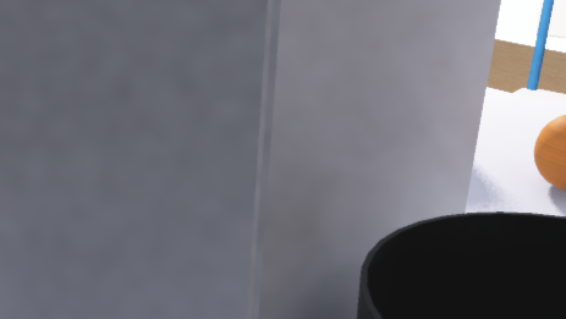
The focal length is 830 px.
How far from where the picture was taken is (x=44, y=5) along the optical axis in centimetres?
38.1

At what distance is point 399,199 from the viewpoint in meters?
0.51

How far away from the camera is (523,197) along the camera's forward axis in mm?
809

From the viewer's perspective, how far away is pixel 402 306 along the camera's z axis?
1.513 ft

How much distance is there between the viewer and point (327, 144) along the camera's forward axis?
0.40 m

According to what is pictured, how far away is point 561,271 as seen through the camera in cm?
48.1

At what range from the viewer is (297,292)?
1.333ft

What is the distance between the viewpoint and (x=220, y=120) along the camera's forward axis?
34.9cm

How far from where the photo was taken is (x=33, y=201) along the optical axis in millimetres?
422

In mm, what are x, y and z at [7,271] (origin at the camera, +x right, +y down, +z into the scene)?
(-154, 63, 450)

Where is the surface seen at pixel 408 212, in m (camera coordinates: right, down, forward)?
(0.078, 0.033, 0.531)
